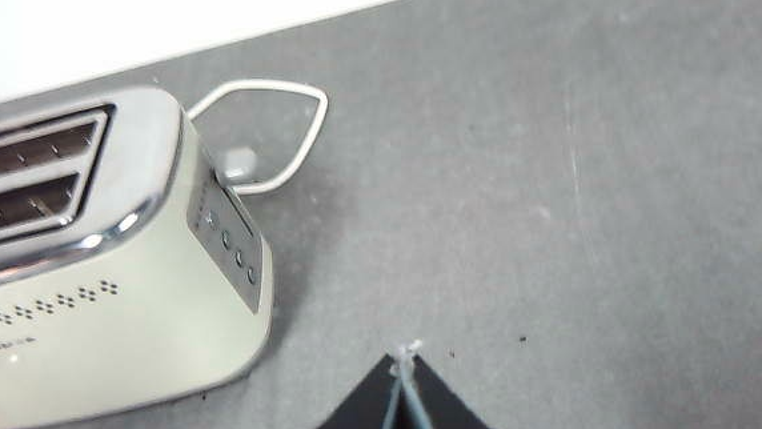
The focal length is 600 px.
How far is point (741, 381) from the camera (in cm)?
38.6
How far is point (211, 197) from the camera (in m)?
0.40
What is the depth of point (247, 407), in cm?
45.0
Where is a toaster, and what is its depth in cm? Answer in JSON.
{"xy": [124, 271], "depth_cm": 34.5}
